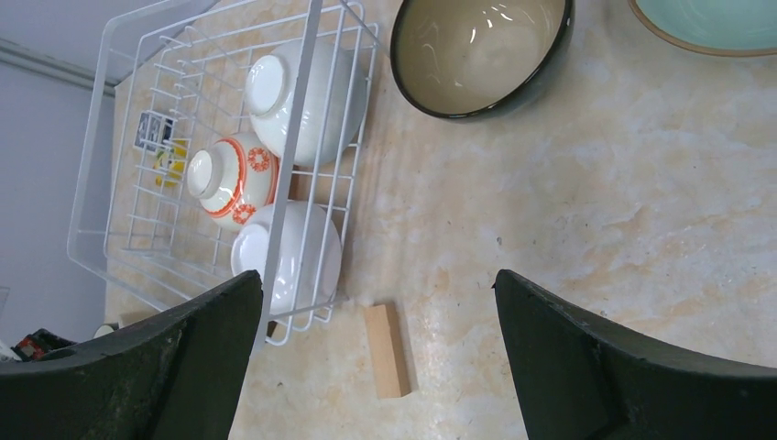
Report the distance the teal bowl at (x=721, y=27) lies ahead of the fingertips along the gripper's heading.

14.5 centimetres along the approach axis.

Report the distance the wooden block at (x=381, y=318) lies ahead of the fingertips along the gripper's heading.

7.4 centimetres along the approach axis.

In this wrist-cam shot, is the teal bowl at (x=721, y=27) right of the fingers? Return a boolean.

true

